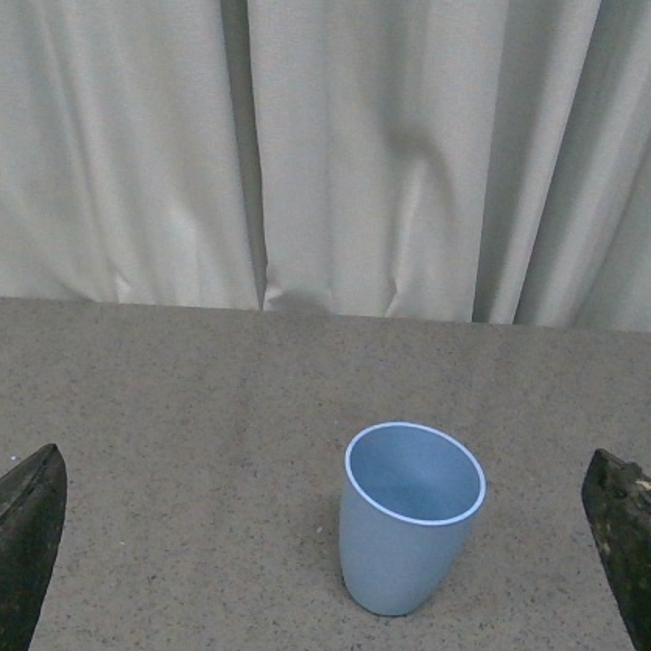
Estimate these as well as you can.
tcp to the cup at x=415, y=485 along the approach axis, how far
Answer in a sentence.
The along-axis distance from the fingertips to the cup at x=415, y=485 works out to 219 mm.

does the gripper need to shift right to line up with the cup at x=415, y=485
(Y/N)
Y.

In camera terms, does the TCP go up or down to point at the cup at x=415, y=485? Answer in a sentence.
Seen from the hand camera, aiming at the cup at x=415, y=485 calls for a shift down.

